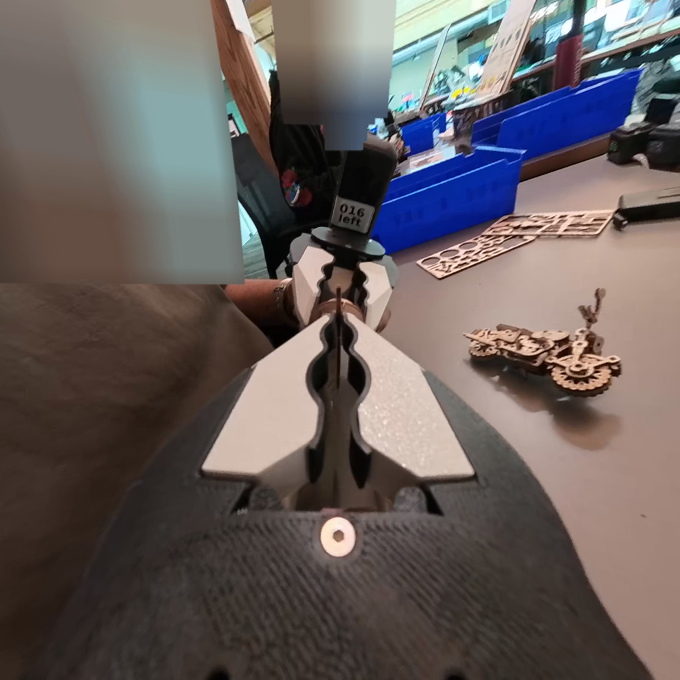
> How far away does the wooden motorcycle model at x=544, y=353 sit from the point where this was shot? In meters, please. Leave out the unit.
0.238
> Distance from camera: which is greater, point x=267, y=413 or point x=575, y=230?
point x=575, y=230
> Measured from the camera, is point x=33, y=463 farther than point x=451, y=420? Answer yes or no.
yes
> How far off is point x=249, y=416 from whoever took this picture? In meters, please. Leave out the unit.
0.078
> How far back from the lens is point x=192, y=573? In meters, please. Leave out the unit.
0.045
